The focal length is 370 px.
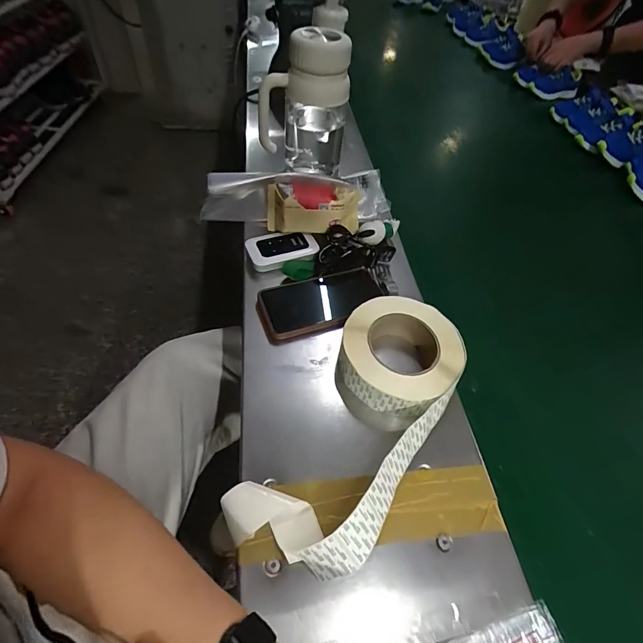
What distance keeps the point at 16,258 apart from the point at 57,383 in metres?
0.58

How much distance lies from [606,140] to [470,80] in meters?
0.69

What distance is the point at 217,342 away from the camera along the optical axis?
57.9cm

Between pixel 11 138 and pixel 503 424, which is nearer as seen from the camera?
pixel 503 424

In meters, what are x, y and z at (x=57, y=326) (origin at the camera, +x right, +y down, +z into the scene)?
(-0.900, 0.018, 1.278)

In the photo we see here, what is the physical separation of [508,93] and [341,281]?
111.1cm

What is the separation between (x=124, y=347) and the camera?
46.03 inches

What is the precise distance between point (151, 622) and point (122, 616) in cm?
1.9

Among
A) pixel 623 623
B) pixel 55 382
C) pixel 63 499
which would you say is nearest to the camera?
pixel 63 499

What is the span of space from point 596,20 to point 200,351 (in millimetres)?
2342

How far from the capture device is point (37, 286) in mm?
1353

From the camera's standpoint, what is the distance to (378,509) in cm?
31.8

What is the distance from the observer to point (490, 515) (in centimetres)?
35.3

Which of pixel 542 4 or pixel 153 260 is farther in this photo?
pixel 542 4

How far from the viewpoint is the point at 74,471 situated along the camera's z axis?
10.56 inches

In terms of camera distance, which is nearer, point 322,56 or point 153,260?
point 322,56

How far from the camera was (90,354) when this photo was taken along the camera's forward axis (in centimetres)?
116.3

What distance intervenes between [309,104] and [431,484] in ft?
1.95

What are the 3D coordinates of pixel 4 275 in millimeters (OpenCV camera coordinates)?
(-1120, -162, 1323)

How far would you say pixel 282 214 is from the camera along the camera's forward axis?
1.750ft

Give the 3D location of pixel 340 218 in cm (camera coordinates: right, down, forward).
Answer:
(2.8, -14.8, 53.9)

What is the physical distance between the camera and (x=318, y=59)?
0.54 meters

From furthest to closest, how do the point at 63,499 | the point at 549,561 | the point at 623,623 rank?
1. the point at 549,561
2. the point at 623,623
3. the point at 63,499
